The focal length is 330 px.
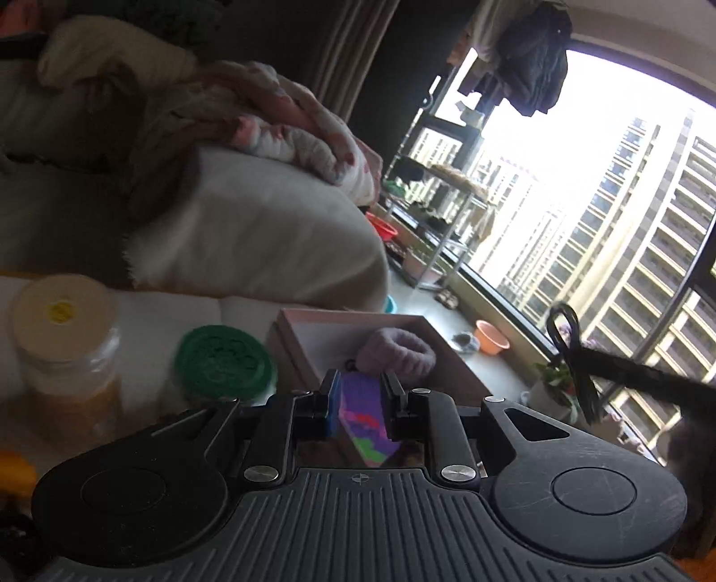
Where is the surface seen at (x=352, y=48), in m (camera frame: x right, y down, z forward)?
(-0.019, -0.590, 0.639)

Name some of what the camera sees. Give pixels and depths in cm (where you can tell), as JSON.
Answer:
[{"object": "fluffy mauve hair band", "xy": [396, 354]}, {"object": "green lid", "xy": [224, 363], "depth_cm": 19.1}, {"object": "cream lid", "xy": [63, 313]}, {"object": "open pink box", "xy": [313, 319], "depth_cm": 30.5}]

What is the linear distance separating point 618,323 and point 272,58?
7.784ft

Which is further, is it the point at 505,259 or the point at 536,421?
the point at 505,259

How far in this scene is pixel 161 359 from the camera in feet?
0.832

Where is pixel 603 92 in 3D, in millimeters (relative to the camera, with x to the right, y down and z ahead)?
(1773, -1497, 1618)

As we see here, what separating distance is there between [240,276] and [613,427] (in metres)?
2.210

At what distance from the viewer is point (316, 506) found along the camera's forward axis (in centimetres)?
5.2

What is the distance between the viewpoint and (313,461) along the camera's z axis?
0.229 metres

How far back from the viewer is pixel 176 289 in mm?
324

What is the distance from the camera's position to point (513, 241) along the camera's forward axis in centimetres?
240.1

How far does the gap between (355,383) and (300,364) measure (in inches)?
2.93

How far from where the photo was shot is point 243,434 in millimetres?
87

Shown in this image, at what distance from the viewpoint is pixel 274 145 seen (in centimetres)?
44.2

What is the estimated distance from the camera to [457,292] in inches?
97.67

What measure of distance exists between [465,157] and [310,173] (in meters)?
2.449

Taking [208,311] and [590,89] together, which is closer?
[208,311]

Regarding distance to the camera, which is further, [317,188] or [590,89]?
[590,89]
